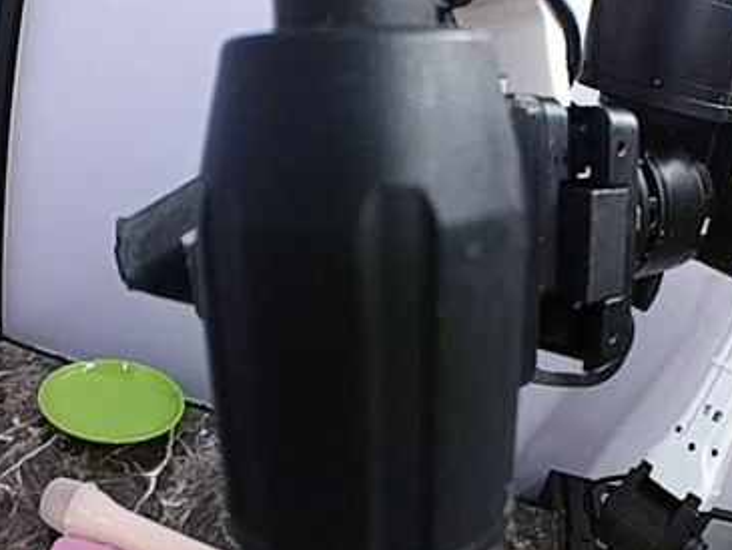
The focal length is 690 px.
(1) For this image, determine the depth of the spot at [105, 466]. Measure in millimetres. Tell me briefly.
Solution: Seen from the camera, the spot at [105, 466] lies at a depth of 579 mm.
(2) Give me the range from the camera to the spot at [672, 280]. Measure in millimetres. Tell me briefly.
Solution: Seen from the camera, the spot at [672, 280] lies at a depth of 664 mm.
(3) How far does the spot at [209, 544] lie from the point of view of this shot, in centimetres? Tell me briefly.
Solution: The distance between the lens and the spot at [209, 544] is 52.3 cm.
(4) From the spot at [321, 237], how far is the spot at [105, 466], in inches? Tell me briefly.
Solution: The distance of the spot at [321, 237] from the spot at [105, 466] is about 24.2 in.
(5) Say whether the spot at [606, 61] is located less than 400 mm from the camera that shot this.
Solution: yes
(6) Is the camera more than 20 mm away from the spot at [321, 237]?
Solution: yes
